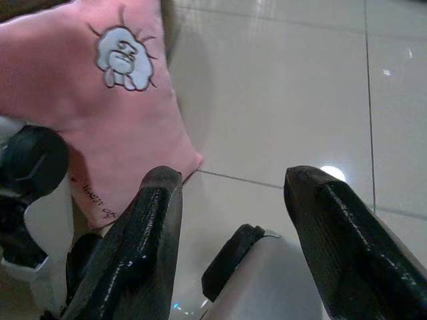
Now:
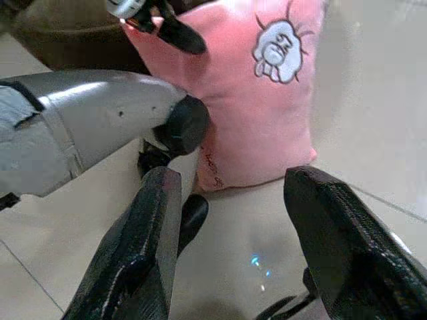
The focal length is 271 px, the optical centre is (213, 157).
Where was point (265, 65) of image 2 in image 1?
[115, 74]
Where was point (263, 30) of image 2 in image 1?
[99, 37]
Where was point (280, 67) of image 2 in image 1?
[131, 74]
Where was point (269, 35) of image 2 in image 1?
[108, 42]
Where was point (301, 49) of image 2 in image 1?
[148, 54]
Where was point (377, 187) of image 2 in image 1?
[263, 172]
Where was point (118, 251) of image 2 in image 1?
on the gripper
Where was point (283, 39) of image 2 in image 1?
[126, 46]
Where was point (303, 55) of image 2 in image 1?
[152, 60]
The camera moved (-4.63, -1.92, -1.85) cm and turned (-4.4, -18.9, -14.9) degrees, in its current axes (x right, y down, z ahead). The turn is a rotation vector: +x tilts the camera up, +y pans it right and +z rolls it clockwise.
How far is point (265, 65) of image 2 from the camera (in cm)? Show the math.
Match in image 1: (115, 74)
Lens distortion: small
Corrected for the turn = (115, 74) rotated by (4.4, 18.9, 14.9) degrees = (232, 45)
Shift in x = 232 − 265 = -33 px
Pixels from centre = 232 − 213 = 19 px
Depth = (focal length × move right − pixels from centre × move ahead) ÷ shift = (271 × (-4.63) − 19 × (-1.85)) ÷ (-33) = (-1254.73 − (-35.15)) ÷ (-33) = -1219.58 ÷ (-33) = 37.0 cm
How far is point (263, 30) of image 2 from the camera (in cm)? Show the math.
Match in image 1: (99, 37)
Lens distortion: small
Corrected for the turn = (99, 37) rotated by (4.4, 18.9, 14.9) degrees = (227, 6)
Shift in x = 227 − 263 = -36 px
Pixels from centre = 227 − 213 = 14 px
Depth = (focal length × move right − pixels from centre × move ahead) ÷ shift = (271 × (-4.63) − 14 × (-1.85)) ÷ (-36) = (-1254.73 − (-25.9)) ÷ (-36) = -1228.83 ÷ (-36) = 34.1 cm
